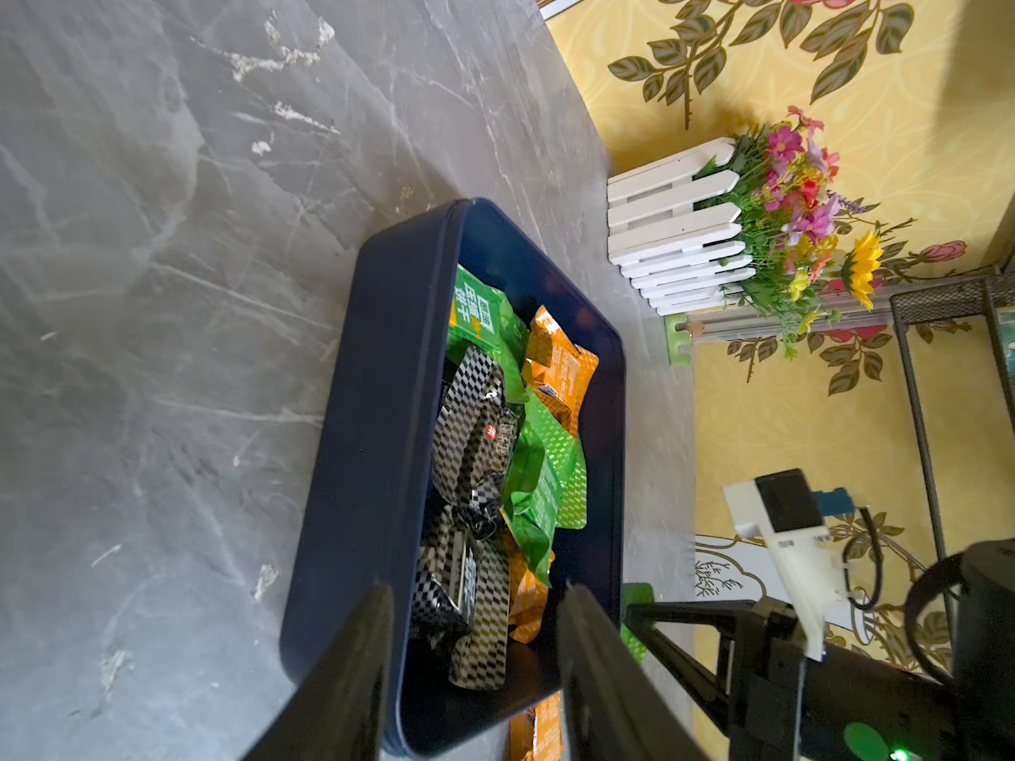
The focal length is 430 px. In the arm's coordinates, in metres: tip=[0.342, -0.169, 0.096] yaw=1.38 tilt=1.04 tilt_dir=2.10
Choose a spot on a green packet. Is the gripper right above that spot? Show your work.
Green packet: pixel (484, 323)
Where the gripper would land: (263, 543)
Offset right in the picture ≈ 0.096 m
Offset up in the picture ≈ 0.089 m
Picture right, in the arm's axes = (cos(yaw), sin(yaw)) = (cos(1.38), sin(1.38)) = (0.190, 0.982)
Picture up, in the arm's axes = (-sin(yaw), cos(yaw)) = (-0.982, 0.190)
Move = offset right × picture right + offset up × picture up = 0.096 × (0.190, 0.982) + 0.089 × (-0.982, 0.190) = (-0.069, 0.111) m
Target = tip + move = (0.342, -0.169) + (-0.069, 0.111) = (0.273, -0.058) m
Length of the move = √((-0.069)² + 0.111²) = 0.131 m
Lined up (within 0.02 m)? 0.131 ≥ 0.02, so no
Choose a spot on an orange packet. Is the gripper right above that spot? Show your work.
Orange packet: pixel (561, 366)
Where the gripper would land: (263, 543)
Offset right in the picture ≈ 0.161 m
Offset up in the picture ≈ 0.074 m
Picture right, in the arm's axes = (cos(yaw), sin(yaw)) = (cos(1.38), sin(1.38)) = (0.190, 0.982)
Picture up, in the arm's axes = (-sin(yaw), cos(yaw)) = (-0.982, 0.190)
Move = offset right × picture right + offset up × picture up = 0.161 × (0.190, 0.982) + 0.074 × (-0.982, 0.190) = (-0.042, 0.172) m
Target = tip + move = (0.342, -0.169) + (-0.042, 0.172) = (0.300, 0.003) m
Length of the move = √((-0.042)² + 0.172²) = 0.177 m
Lined up (within 0.02 m)? 0.177 ≥ 0.02, so no
